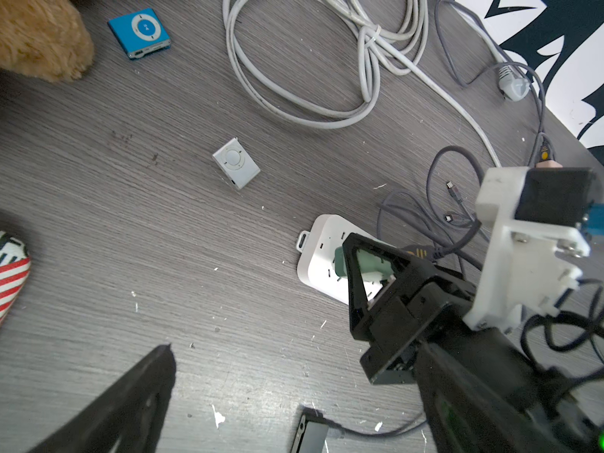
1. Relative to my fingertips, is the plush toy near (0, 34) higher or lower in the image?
higher
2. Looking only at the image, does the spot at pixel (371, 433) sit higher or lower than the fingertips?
lower
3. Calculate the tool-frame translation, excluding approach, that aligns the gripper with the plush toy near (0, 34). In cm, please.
left: 18.1 centimeters / up: 11.2 centimeters
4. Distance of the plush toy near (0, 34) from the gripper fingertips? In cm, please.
24.8 centimeters
